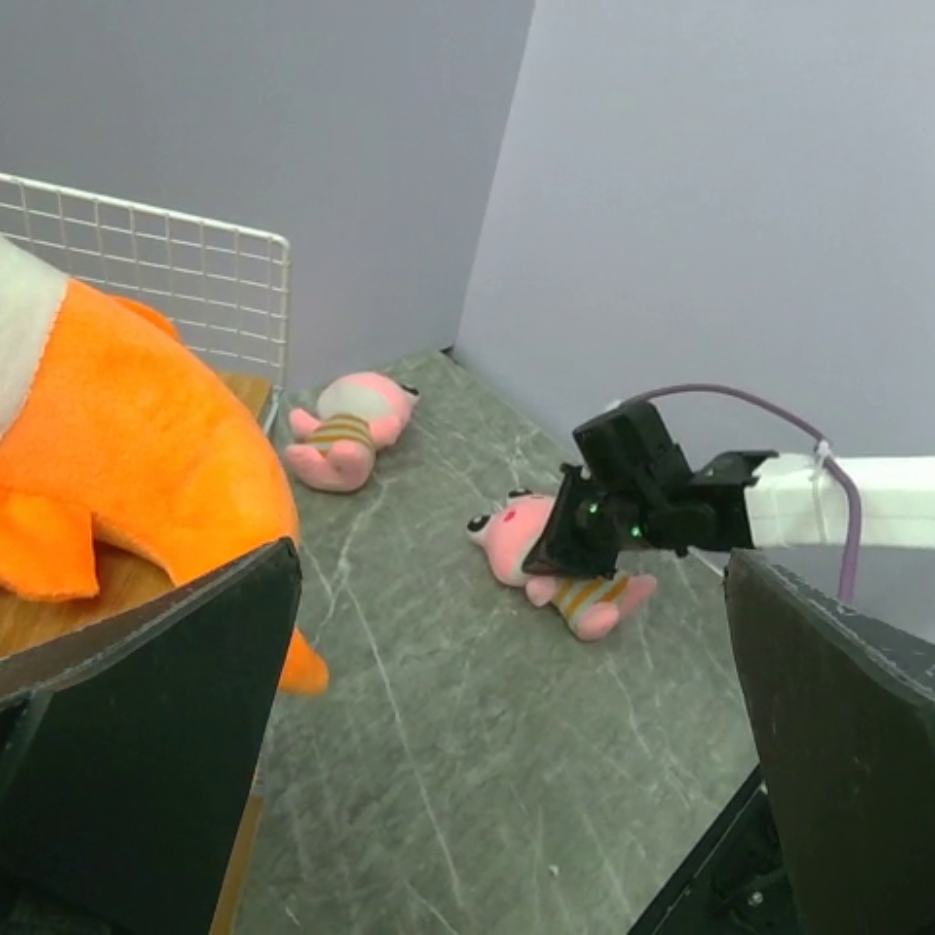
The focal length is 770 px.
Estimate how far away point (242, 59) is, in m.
0.686
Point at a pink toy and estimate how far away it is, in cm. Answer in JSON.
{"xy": [363, 417], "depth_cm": 87.8}
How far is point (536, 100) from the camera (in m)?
0.934
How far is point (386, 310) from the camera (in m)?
1.028
